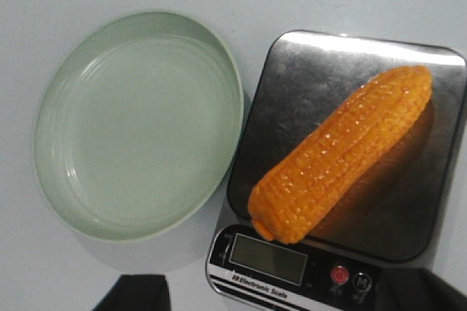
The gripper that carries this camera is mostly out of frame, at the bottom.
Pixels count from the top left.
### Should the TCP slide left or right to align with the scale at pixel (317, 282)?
right

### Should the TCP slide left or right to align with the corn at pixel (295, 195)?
right

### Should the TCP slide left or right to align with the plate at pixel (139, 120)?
left

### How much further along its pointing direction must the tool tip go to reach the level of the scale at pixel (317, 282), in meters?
0.136 m

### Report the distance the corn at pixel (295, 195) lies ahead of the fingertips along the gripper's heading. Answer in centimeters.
12.1 cm

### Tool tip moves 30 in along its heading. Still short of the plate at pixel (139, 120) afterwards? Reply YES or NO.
NO

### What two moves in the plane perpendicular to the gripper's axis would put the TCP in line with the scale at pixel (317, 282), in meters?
0.032 m right / 0.082 m down

